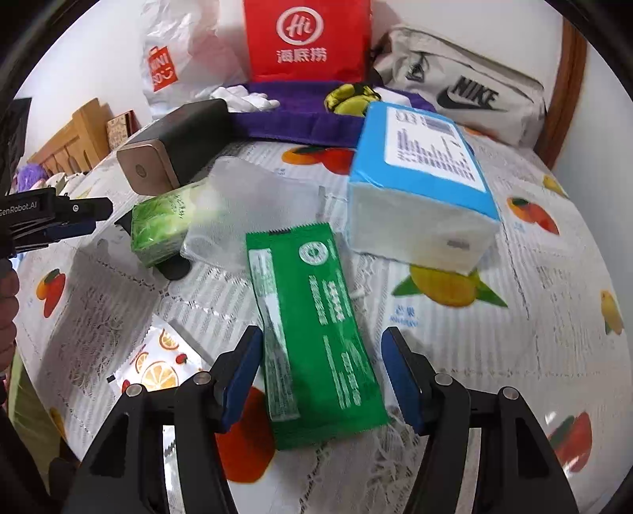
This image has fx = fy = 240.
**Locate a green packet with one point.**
(x=316, y=328)

